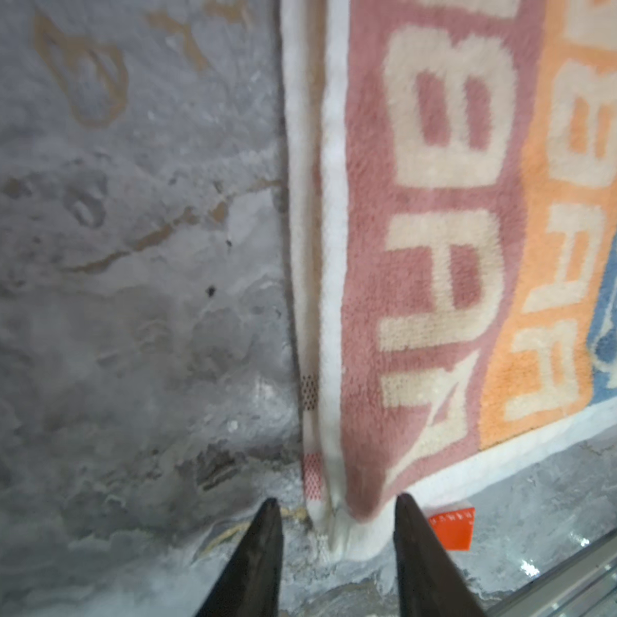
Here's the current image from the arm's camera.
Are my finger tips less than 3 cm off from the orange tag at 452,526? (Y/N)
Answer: N
